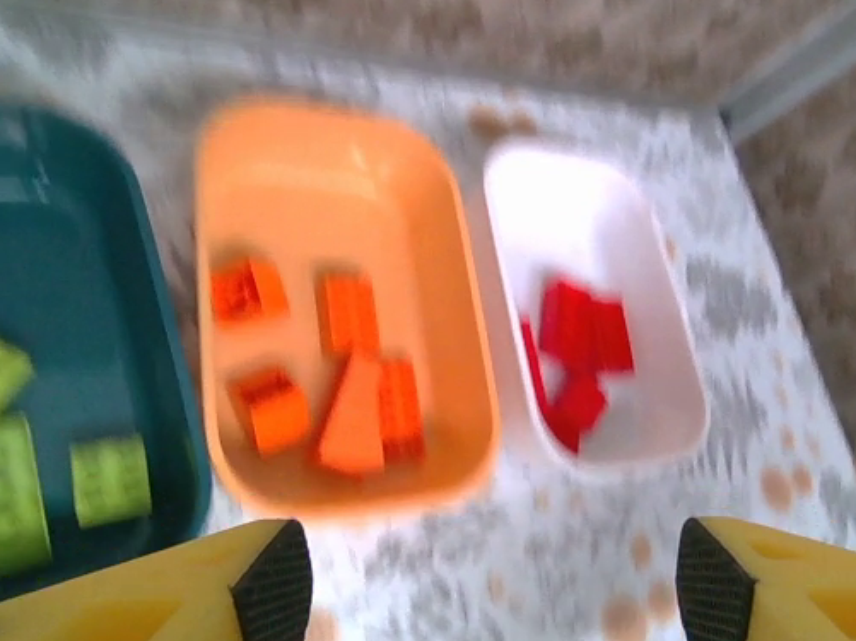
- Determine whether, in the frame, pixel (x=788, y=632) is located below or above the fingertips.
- Pixel (x=788, y=632) appears below the fingertips in the frame.
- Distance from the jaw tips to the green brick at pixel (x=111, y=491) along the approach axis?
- 17.6 cm more.
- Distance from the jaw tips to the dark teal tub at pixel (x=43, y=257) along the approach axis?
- 26.0 cm more.
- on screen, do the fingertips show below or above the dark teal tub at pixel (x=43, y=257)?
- In the frame, the fingertips are below the dark teal tub at pixel (x=43, y=257).
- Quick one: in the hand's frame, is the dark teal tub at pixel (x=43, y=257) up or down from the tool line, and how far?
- Move 6.0 cm down.
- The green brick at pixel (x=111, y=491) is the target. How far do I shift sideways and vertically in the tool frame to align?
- Go 18.0 cm to the left and 14.7 cm down.
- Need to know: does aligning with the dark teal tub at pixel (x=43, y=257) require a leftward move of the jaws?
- yes
